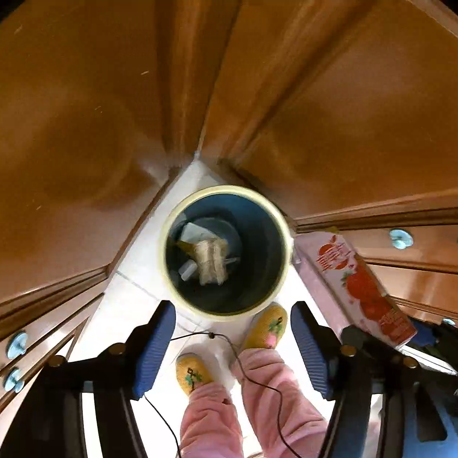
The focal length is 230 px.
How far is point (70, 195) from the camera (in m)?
0.151
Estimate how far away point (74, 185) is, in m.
0.147
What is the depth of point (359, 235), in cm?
33.6
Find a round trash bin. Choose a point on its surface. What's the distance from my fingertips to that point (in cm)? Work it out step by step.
Where the fingertips would meet: pixel (229, 306), depth ≈ 13.1 cm
Round trash bin: pixel (240, 215), depth ≈ 49.3 cm
Forward = object depth − fingertip depth = 49.3 − 13.1 = 36.2 cm
Right of the fingertips ≈ 2.2 cm
Down from the fingertips ≈ -10.5 cm
Straight-line distance = √(forward² + right² + down²) = √(36.2² + 2.2² + (-10.5)²) = 37.8 cm
